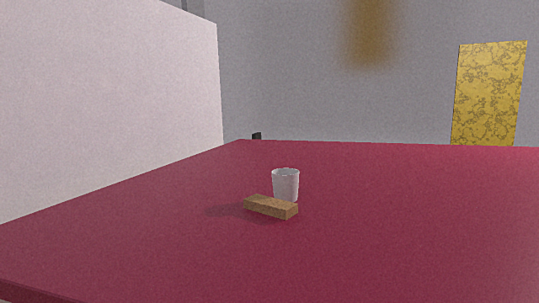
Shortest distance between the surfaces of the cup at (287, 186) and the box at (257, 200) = 0.021 meters
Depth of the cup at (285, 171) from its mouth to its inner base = 0.049 meters
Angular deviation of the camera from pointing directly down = 79 deg
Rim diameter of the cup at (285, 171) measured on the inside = 0.051 meters
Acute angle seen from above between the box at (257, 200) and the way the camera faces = 52 deg
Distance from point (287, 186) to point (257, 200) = 0.064 meters
